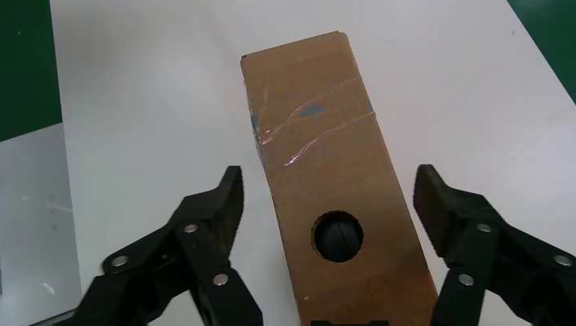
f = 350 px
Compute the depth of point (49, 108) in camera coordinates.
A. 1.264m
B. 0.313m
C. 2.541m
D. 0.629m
A
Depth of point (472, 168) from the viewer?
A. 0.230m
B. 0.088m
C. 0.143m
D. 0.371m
D
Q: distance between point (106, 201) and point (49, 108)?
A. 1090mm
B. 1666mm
A
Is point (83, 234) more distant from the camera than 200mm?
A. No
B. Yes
B
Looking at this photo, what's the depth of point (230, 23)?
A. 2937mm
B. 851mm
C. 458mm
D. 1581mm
C
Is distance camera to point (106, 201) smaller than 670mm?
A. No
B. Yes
B
